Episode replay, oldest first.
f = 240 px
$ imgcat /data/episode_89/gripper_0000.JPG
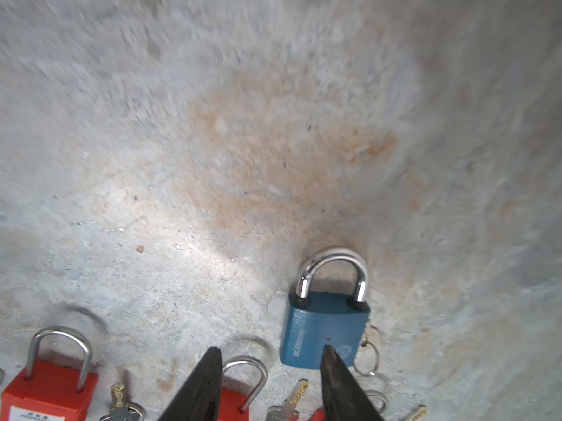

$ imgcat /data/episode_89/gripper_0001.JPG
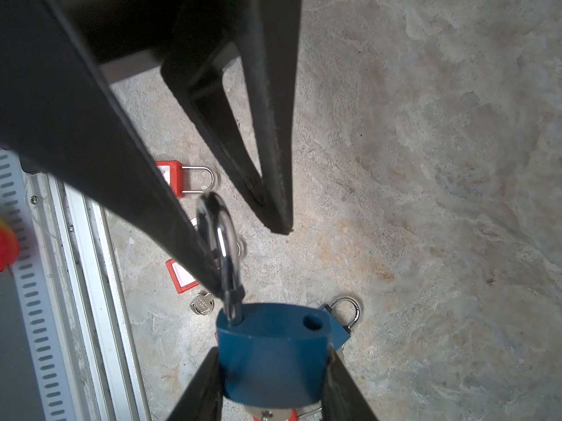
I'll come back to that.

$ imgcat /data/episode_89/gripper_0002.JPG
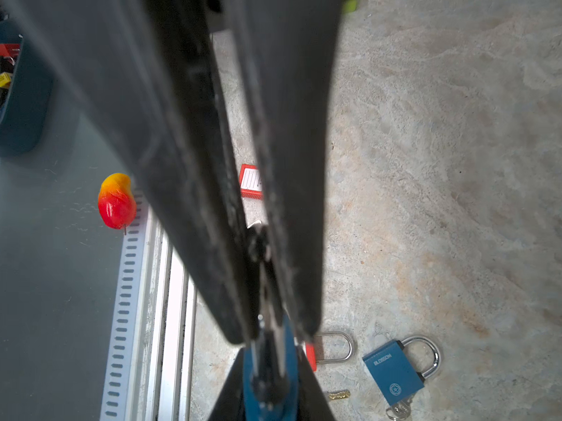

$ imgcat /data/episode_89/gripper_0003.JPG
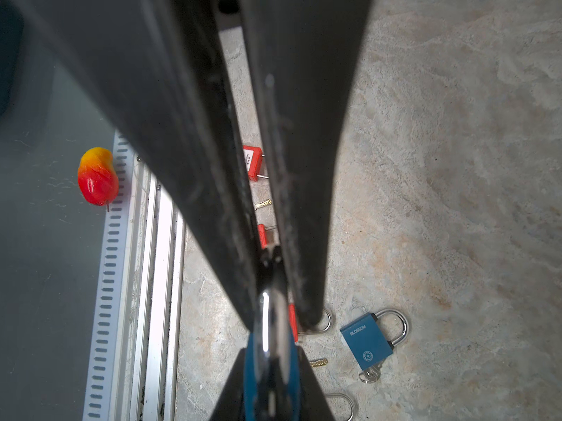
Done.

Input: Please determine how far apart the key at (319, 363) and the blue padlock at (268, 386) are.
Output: 25cm
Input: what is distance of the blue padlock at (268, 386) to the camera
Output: 6cm
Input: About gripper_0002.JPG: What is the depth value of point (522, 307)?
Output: 24cm
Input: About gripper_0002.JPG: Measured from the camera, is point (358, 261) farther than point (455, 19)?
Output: no
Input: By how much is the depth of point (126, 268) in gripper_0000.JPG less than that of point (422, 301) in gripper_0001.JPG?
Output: 17cm
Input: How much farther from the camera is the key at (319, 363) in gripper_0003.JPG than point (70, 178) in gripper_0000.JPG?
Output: 17cm
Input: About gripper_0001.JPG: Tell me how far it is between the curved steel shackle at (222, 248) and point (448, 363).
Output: 34cm
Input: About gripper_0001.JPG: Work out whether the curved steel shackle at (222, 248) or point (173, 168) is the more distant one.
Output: point (173, 168)
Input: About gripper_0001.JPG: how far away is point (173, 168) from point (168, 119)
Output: 7cm
